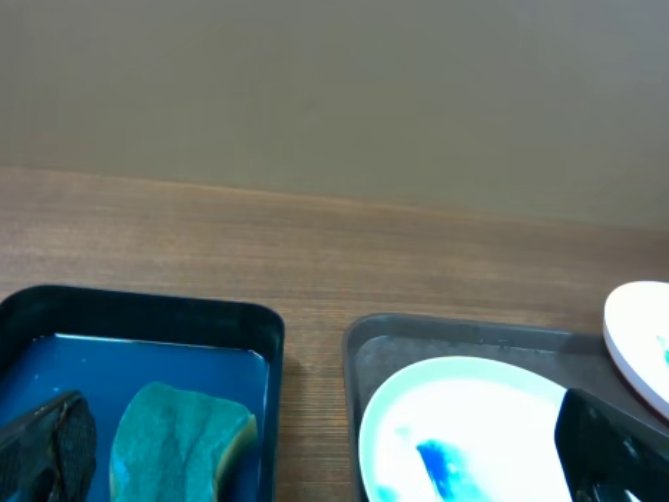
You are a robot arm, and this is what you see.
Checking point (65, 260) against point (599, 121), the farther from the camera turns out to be point (599, 121).
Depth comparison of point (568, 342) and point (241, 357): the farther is point (568, 342).
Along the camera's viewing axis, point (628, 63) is 22.2 inches out.
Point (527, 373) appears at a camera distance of 13.5 inches.
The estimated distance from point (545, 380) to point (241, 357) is 8.7 inches.
